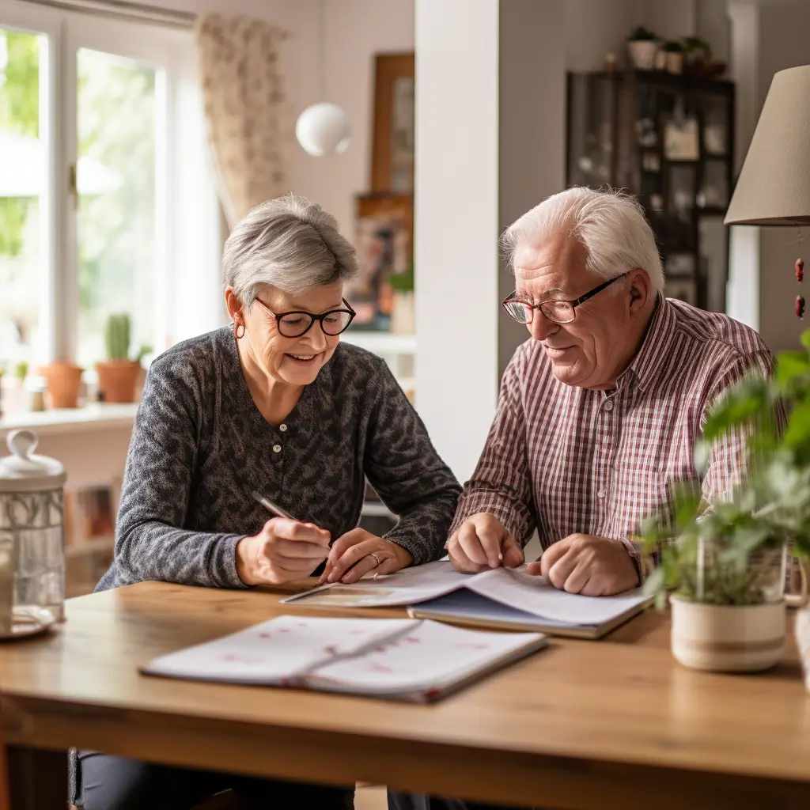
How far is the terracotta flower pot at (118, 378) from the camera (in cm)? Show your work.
Edges: (95, 369), (141, 369)
Real span ≈ 19.0 cm
Span in pixels = 141 − 95 = 46 px
Focal length ≈ 1240 px
Depth = focal length × real span / span in pixels = 1240 × 19.0 / 46 = 512.2 cm
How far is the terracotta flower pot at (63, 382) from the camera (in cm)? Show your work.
Edges: (61, 361), (61, 408)
Real span ≈ 19.0 cm
Span in pixels = 408 − 361 = 47 px
Depth = focal length × real span / span in pixels = 1240 × 19.0 / 47 = 501.3 cm
